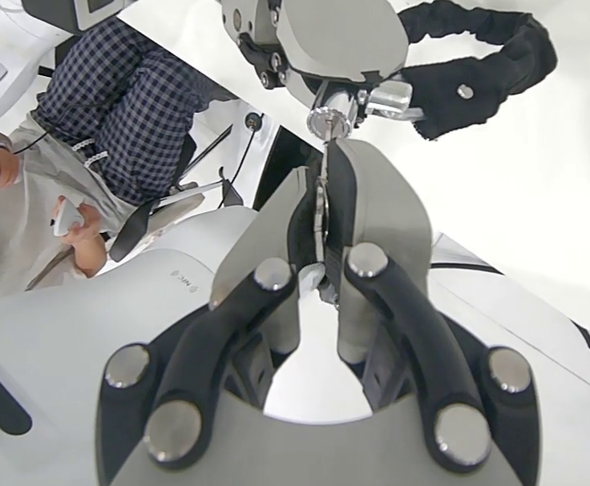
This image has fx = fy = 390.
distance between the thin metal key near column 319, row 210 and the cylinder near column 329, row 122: 4.4 cm
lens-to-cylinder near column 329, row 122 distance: 14.3 cm
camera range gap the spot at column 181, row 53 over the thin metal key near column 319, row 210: 43.7 cm
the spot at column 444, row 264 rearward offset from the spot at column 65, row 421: 104.2 cm
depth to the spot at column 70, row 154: 93.0 cm
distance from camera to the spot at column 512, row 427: 6.5 cm
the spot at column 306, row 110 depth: 50.5 cm
